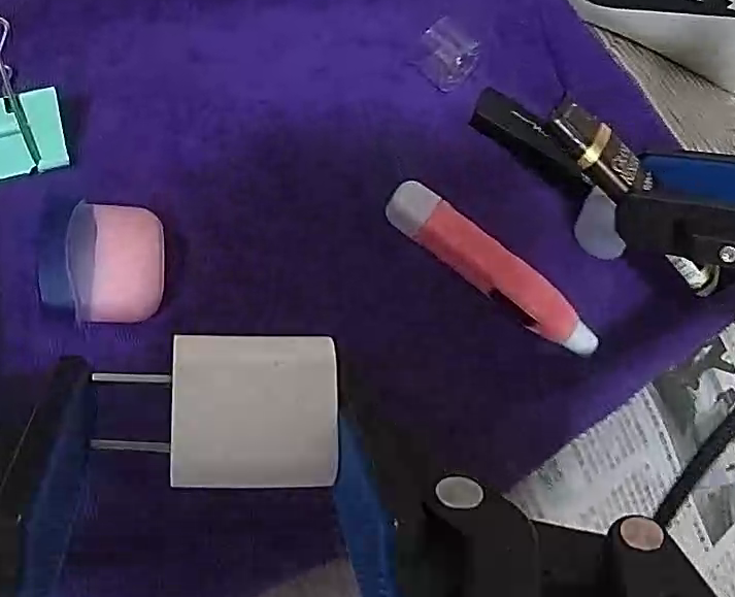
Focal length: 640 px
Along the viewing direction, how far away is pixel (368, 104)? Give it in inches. About 9.4 in.
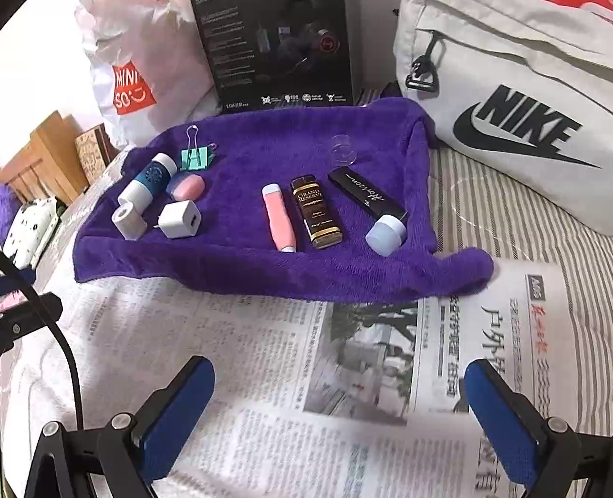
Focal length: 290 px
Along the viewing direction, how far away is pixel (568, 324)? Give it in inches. About 5.4 in.
